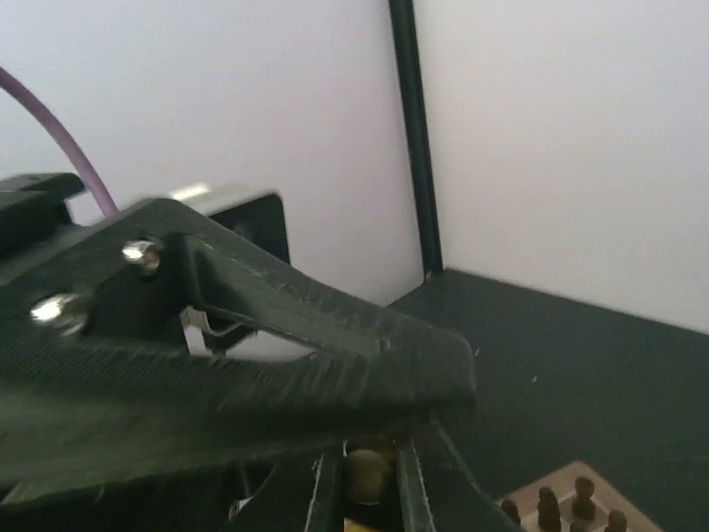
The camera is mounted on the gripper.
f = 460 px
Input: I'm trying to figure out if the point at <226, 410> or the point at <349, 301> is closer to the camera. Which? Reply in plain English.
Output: The closer one is the point at <226, 410>.
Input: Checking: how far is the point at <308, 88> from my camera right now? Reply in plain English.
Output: 67.1 cm.
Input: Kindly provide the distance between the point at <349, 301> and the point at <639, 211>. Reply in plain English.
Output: Estimated: 63.5 cm.
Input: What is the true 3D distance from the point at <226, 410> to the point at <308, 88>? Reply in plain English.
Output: roughly 67.6 cm
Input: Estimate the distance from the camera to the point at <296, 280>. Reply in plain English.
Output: Approximately 8.9 cm.
